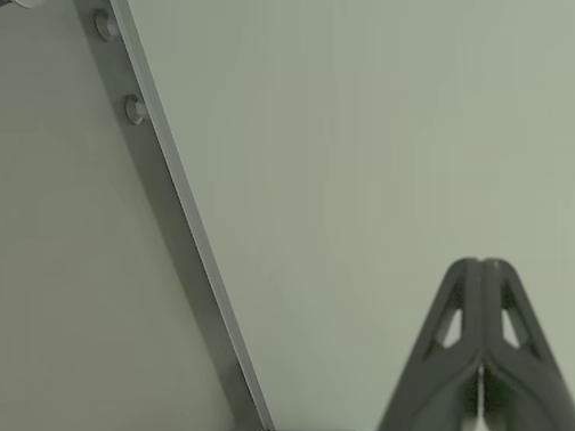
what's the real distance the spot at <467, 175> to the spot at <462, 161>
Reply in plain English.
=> Straight-line distance, the spot at <467, 175> to the spot at <462, 161>: 0.7 inches.
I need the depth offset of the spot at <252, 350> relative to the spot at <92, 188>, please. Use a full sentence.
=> The camera's distance to the spot at <252, 350> is greater than its distance to the spot at <92, 188> by 5.1 inches.
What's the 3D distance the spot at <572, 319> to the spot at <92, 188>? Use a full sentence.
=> The vector from the spot at <572, 319> to the spot at <92, 188> has a length of 22.7 inches.
